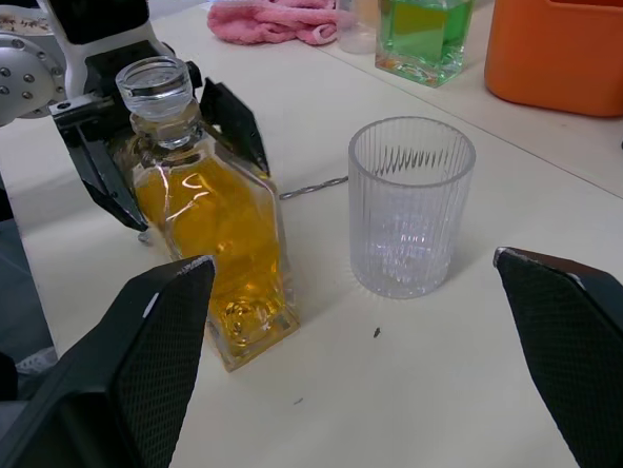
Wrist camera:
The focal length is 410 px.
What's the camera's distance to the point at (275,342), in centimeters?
24.4 cm.
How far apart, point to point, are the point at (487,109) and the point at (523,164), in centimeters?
9.6 cm.
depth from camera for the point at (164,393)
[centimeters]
7.1 cm.
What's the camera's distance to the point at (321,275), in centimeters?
28.1 cm.
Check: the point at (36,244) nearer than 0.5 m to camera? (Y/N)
Y.
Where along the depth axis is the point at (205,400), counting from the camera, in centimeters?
22.6 cm.
